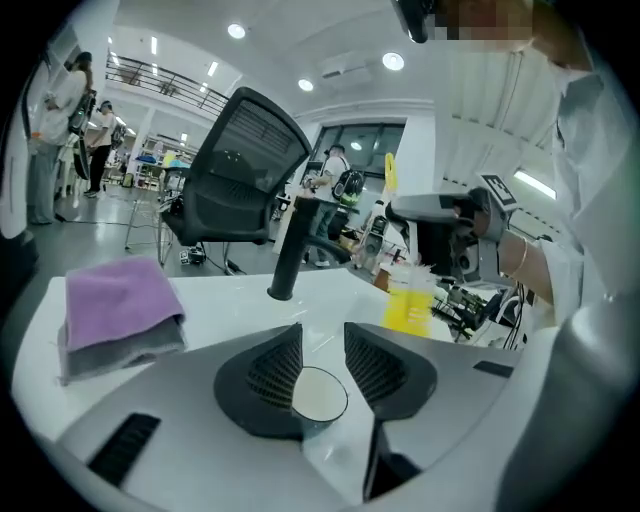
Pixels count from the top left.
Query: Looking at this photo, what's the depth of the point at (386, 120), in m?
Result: Somewhere near 3.539m.
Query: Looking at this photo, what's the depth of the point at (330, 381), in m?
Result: Somewhere near 0.145m.
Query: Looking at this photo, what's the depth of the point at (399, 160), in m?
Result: Somewhere near 2.514m.
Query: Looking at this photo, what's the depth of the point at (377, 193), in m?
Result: Somewhere near 3.930m.
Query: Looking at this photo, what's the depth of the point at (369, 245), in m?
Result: Somewhere near 2.450m.
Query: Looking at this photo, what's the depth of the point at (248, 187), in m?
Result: Somewhere near 0.624m.
